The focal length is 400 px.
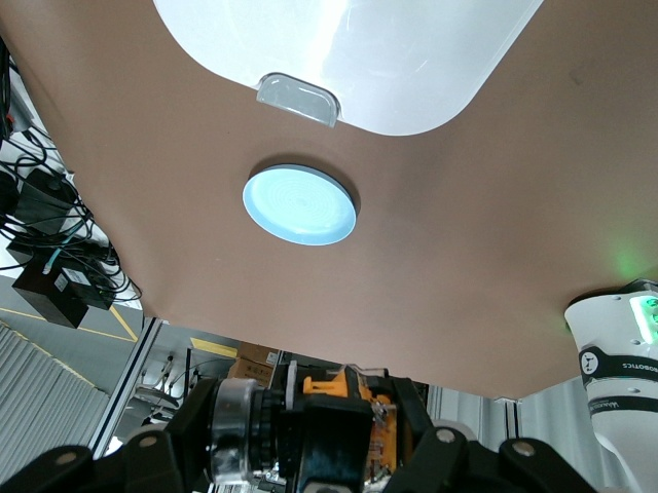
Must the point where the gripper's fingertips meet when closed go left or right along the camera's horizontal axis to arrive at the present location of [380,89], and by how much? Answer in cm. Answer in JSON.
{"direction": "right", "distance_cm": 4.7}

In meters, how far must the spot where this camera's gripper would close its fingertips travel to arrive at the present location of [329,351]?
1.05

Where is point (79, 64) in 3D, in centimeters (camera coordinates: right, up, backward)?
(-32.3, 23.7, -50.6)

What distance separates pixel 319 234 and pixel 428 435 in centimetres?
59.2

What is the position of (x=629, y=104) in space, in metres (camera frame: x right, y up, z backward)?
(0.317, 0.153, -0.418)

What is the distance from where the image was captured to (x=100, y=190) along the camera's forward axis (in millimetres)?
730

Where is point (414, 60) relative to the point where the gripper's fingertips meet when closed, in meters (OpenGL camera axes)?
(0.068, 0.187, -0.104)

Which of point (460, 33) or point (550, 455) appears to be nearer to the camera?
point (550, 455)

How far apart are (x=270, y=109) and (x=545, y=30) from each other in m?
0.31

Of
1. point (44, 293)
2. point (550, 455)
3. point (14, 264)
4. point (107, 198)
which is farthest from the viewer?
point (14, 264)

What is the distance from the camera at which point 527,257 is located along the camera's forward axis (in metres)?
0.66

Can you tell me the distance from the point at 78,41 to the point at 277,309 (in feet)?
2.27

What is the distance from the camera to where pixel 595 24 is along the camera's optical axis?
1.193ft

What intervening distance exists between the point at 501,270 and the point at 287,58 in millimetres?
559

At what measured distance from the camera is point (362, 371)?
151 mm

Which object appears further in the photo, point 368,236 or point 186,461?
point 368,236

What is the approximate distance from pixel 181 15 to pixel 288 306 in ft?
2.54

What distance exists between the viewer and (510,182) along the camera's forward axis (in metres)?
0.53

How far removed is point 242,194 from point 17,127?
0.36 metres

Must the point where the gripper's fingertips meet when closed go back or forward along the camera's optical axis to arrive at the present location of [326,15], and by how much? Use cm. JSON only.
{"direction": "forward", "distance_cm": 9.0}

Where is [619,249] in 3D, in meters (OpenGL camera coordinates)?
(0.439, -0.001, -0.600)

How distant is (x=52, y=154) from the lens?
26.77 inches

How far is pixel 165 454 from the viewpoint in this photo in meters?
0.10

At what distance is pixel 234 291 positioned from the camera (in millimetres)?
972

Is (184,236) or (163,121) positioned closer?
(163,121)

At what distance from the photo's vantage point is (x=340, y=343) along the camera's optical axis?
1.12 m

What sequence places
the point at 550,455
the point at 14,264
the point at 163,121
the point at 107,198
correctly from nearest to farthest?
the point at 550,455 < the point at 163,121 < the point at 107,198 < the point at 14,264
